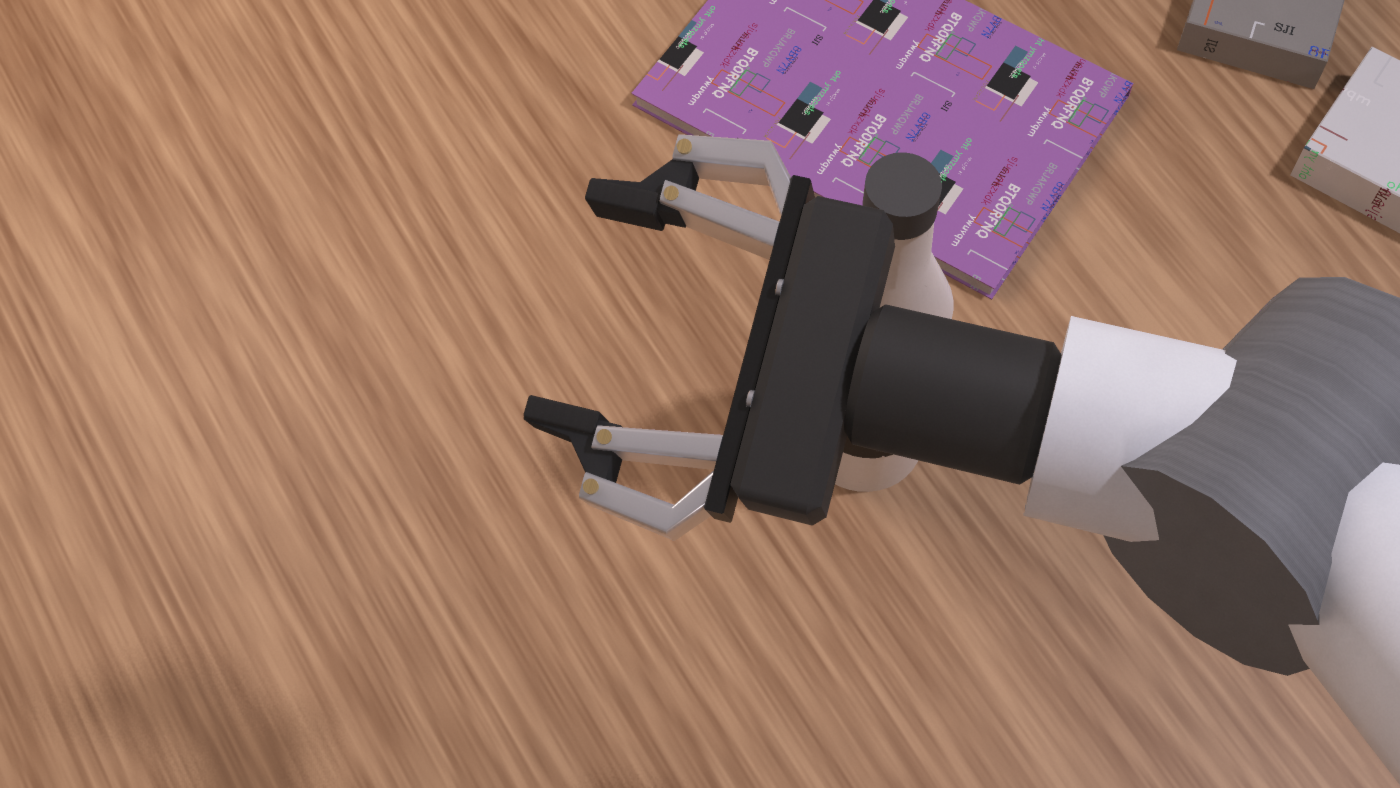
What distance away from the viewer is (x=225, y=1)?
1.041 m

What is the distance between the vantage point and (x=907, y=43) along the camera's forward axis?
1.006 meters

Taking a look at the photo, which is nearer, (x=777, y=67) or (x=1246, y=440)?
(x=1246, y=440)

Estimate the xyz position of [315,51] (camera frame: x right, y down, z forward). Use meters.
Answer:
(-0.219, -0.195, 1.024)

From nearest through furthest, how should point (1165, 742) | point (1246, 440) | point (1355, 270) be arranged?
1. point (1246, 440)
2. point (1165, 742)
3. point (1355, 270)

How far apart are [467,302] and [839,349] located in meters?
0.464

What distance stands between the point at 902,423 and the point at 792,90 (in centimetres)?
51.5

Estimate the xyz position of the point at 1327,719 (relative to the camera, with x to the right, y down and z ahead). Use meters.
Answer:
(0.293, 0.152, 0.841)

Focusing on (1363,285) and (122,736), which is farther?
(122,736)

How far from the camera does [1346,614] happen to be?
459 mm

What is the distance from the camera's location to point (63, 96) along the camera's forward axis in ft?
3.320

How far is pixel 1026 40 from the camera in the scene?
1.006 m

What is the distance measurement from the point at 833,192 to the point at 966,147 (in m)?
0.078

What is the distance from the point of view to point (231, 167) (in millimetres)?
989

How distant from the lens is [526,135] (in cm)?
99.6

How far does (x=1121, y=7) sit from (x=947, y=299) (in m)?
0.340

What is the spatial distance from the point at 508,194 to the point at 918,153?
223mm

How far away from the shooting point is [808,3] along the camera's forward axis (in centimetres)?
102.0

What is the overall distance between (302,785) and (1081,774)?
360 millimetres

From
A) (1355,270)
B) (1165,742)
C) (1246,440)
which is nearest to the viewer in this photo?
(1246,440)

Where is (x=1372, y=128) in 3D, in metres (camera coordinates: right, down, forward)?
(0.358, -0.141, 0.956)

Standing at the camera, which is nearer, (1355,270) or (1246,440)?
(1246,440)

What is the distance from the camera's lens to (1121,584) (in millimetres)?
873
